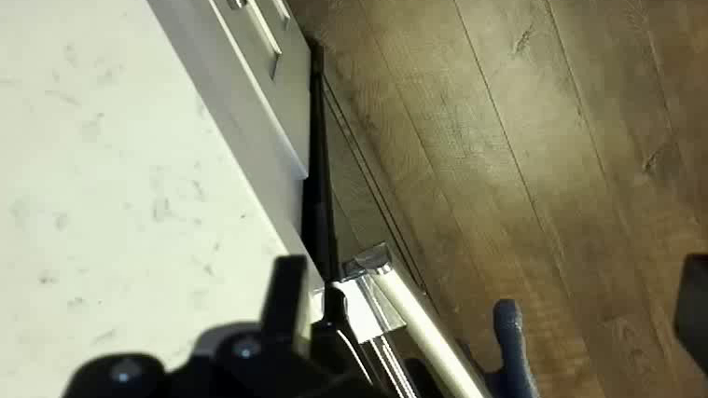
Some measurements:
<question>Please tell me the depth of the white counter at pixel 2,162 as seen from the camera.</question>
<answer>about 0.36 m</answer>
<question>How far is the white counter at pixel 2,162 away from the grey-blue towel at pixel 516,361?</question>
<answer>about 0.62 m</answer>
<question>I need the actual distance from point 395,181 to point 497,224, not the on-screen one.</question>
<answer>about 0.23 m</answer>
<question>I want to know how far the grey-blue towel at pixel 516,361 is from the camera.</question>
<answer>about 0.80 m</answer>
